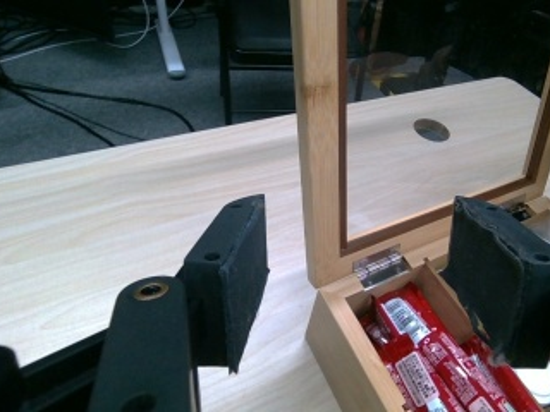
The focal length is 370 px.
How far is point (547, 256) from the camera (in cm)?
7.5
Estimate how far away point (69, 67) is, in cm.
149.6
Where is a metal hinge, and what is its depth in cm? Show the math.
Position in the image: (380, 266)
Edge pixels: (375, 254), (386, 279)
Size in the image = √((386 − 375)² + (279 − 254)²) = 27 px
Physical size ≈ 1.8 cm
Depth = focal length × physical size ÷ size in the image = 370 × 1.8 ÷ 27 = 24.7 cm
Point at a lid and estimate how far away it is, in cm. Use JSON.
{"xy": [452, 71], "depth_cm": 22.7}
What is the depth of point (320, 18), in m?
0.161
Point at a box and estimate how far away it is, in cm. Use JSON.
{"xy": [466, 115], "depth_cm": 25.2}
